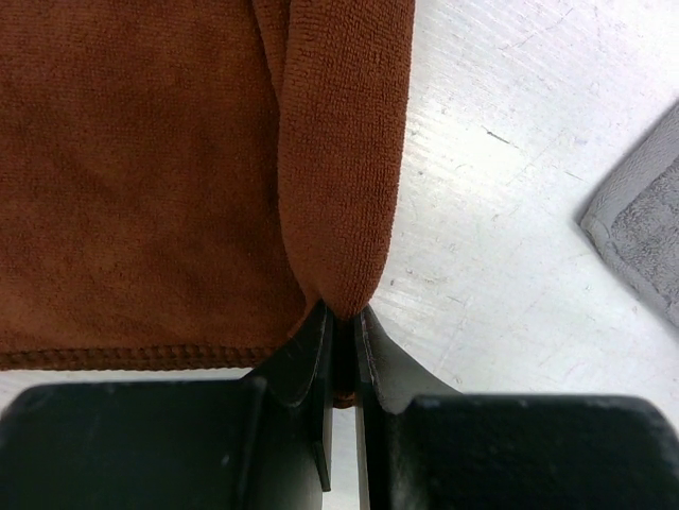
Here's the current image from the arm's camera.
What's the distance to pixel (559,330) from the camera position? Answer in a sentence.
Answer:
Pixel (559,330) sits 7.0 inches from the camera.
With pixel (183,367) as zero, what's the depth of pixel (661,385)? Answer in a sentence.
Answer:
From the camera, pixel (661,385) is more distant than pixel (183,367) by 1.5 inches.
Pixel (586,36) is how far from the camera? Answer in a sentence.
Answer:
Pixel (586,36) appears at a camera distance of 5.8 inches.
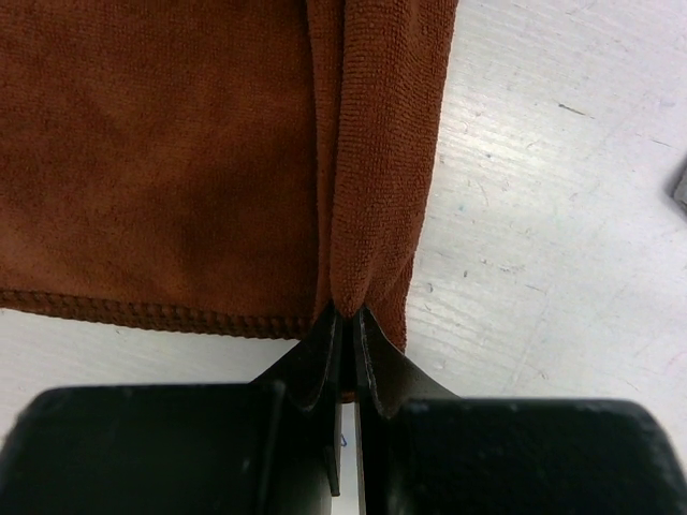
What's the distance to pixel (161,258) from the camera position? Answer in a sentence.
Answer:
Pixel (161,258) sits 5.9 inches from the camera.
Pixel (458,56) is how far from the camera? Answer in a sentence.
Answer:
Pixel (458,56) appears at a camera distance of 5.4 inches.
